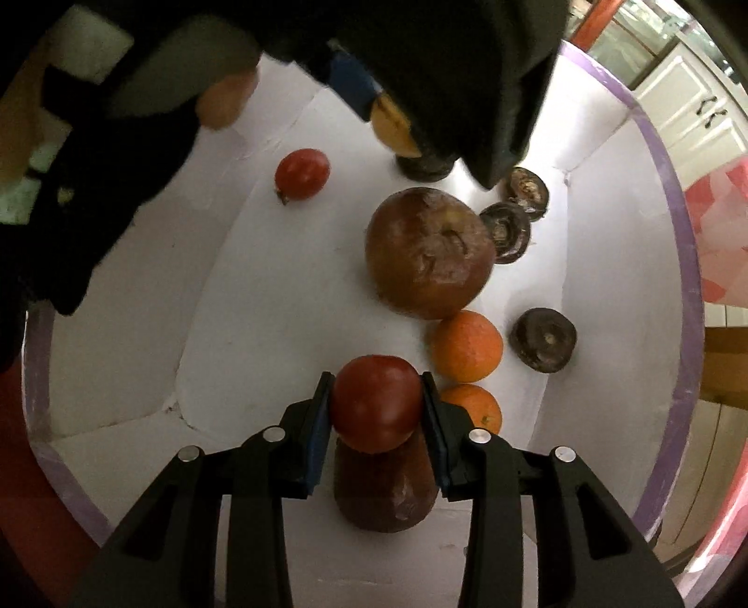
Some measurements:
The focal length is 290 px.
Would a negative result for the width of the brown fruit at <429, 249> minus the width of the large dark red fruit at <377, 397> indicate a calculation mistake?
Yes
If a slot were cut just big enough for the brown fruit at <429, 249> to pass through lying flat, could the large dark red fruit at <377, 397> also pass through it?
Yes
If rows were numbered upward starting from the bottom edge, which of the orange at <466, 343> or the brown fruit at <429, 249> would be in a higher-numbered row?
The brown fruit
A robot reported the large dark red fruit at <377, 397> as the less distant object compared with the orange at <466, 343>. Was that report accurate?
Yes
